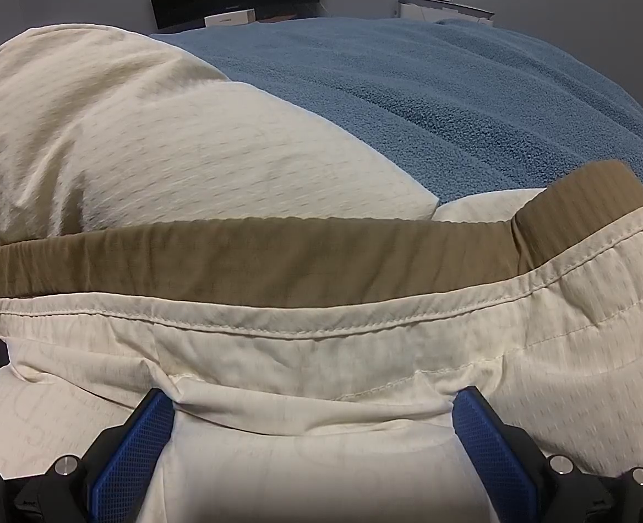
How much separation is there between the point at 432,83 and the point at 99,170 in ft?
0.784

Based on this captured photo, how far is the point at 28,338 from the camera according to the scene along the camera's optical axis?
0.112 meters

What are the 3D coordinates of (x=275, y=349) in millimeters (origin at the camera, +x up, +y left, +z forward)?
(-28, 15, 104)

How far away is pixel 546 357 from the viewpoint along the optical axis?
3.77 inches

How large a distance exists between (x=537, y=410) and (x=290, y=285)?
93 millimetres

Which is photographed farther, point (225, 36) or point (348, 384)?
point (225, 36)

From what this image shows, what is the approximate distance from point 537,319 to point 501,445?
5.7cm

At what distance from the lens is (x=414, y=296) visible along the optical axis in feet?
0.360

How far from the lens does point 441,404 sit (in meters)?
0.098

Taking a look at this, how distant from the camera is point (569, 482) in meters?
0.047

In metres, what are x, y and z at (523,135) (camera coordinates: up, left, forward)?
(0.084, -0.127, 0.177)

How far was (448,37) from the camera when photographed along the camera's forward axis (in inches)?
14.55

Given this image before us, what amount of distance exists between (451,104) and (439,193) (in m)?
0.090

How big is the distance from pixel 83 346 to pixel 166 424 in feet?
0.170

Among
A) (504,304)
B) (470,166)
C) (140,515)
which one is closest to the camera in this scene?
(140,515)

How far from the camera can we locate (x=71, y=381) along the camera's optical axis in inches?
4.08

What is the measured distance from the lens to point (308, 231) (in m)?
0.112

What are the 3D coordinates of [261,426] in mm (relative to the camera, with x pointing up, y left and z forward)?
(-51, 19, 95)

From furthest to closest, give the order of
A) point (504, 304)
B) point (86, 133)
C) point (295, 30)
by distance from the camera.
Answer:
1. point (295, 30)
2. point (86, 133)
3. point (504, 304)

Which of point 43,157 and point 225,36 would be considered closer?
point 43,157

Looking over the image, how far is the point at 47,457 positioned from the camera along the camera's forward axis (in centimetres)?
7.6

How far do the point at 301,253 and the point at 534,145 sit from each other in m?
0.167

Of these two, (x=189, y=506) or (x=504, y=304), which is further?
(x=504, y=304)
